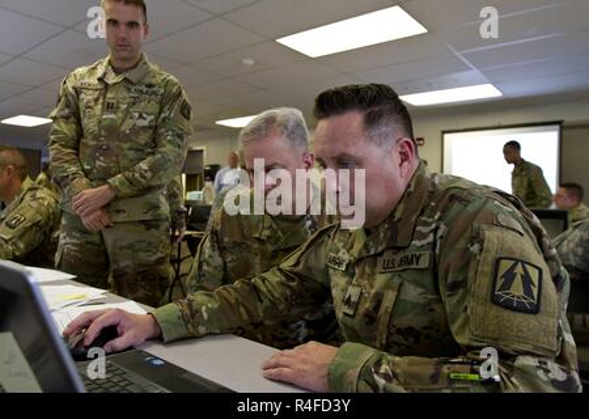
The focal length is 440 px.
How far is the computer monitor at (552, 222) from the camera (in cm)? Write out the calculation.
Endpoints: (532, 212), (566, 212)
Physical span ≈ 17.7 cm
Apparent span = 566 - 532 = 34 px
Distance = focal length * physical span / apparent span = 440 * 17.7 / 34 = 229.1 cm
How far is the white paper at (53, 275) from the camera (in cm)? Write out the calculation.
Endpoints: (28, 271), (74, 277)
Physical span ≈ 13.7 cm
Apparent span = sqrt((74 - 28)^2 + (277 - 271)^2) = 46 px
Distance = focal length * physical span / apparent span = 440 * 13.7 / 46 = 131.0 cm
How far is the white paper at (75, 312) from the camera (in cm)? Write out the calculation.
Endpoints: (58, 330), (152, 308)
Physical span ≈ 20.5 cm
Apparent span = sqrt((152 - 58)^2 + (330 - 308)^2) = 97 px
Distance = focal length * physical span / apparent span = 440 * 20.5 / 97 = 93.0 cm
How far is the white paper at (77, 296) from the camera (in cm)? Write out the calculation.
Endpoints: (43, 294), (106, 292)
Physical span ≈ 15.2 cm
Apparent span = sqrt((106 - 43)^2 + (294 - 292)^2) = 63 px
Distance = focal length * physical span / apparent span = 440 * 15.2 / 63 = 106.2 cm
